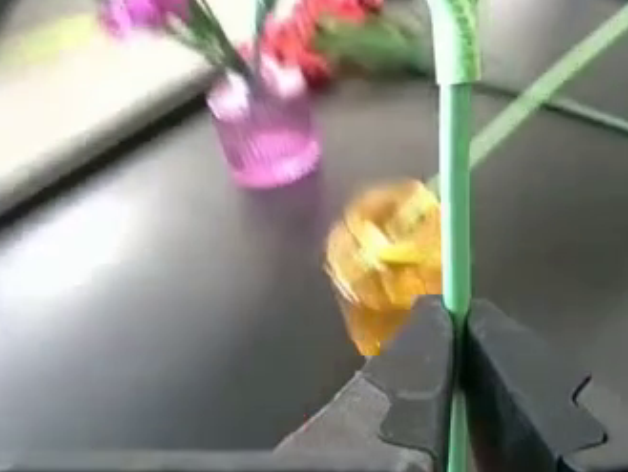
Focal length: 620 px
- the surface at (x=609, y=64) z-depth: 52.8cm.
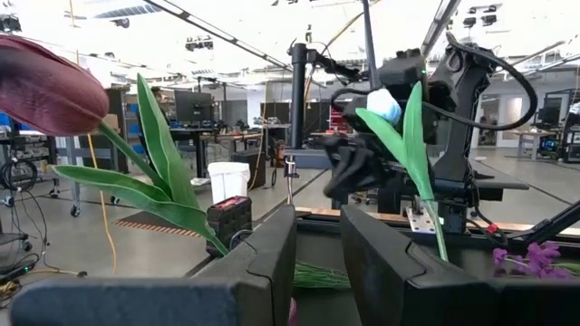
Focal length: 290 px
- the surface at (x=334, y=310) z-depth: 39.6cm.
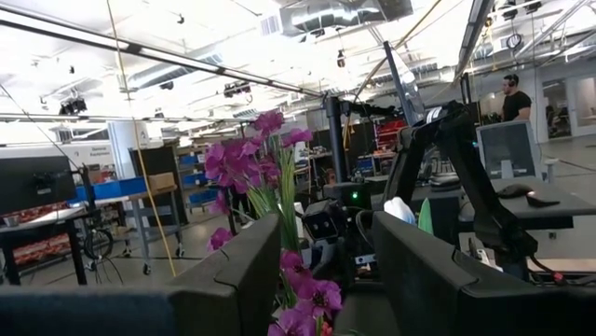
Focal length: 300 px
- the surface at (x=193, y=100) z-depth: 522.2cm.
